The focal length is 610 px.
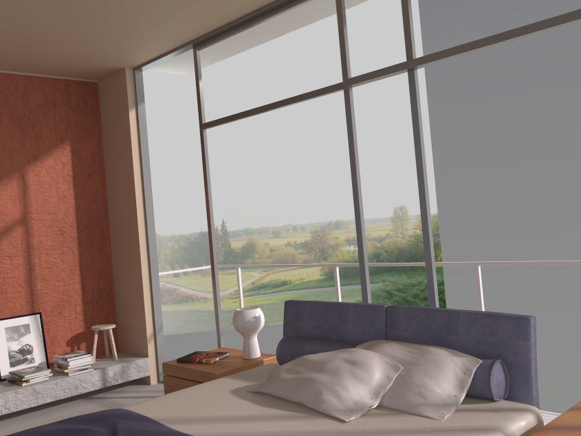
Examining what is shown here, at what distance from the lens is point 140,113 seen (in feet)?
19.9

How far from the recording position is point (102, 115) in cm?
639

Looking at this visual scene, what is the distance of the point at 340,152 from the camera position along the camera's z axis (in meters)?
23.4

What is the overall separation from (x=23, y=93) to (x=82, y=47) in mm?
1043

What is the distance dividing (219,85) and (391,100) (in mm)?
6622

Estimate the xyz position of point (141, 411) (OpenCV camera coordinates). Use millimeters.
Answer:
(-772, 1006, 3161)

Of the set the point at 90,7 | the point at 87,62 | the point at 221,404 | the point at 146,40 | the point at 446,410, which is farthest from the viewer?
the point at 87,62

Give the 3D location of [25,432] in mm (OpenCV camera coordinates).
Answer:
(-1260, 1020, 2871)

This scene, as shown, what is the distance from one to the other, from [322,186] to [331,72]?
172 inches

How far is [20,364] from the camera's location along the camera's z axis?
18.3ft

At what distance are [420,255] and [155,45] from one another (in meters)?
19.5

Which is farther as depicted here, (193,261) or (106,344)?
(193,261)

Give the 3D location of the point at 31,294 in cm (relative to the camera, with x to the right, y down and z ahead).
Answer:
(-249, 74, 579)

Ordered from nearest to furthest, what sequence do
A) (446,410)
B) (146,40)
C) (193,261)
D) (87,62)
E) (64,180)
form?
(446,410), (146,40), (87,62), (64,180), (193,261)

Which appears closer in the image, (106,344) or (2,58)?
(2,58)

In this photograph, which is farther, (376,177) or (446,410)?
(376,177)

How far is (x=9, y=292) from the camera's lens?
564 cm

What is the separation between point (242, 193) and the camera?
23.0 meters

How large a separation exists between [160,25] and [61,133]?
6.24ft

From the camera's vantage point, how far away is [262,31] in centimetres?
531

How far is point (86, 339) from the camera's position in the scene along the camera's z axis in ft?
20.2

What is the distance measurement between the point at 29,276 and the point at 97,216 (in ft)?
3.02

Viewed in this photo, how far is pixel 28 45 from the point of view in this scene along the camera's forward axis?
506 centimetres
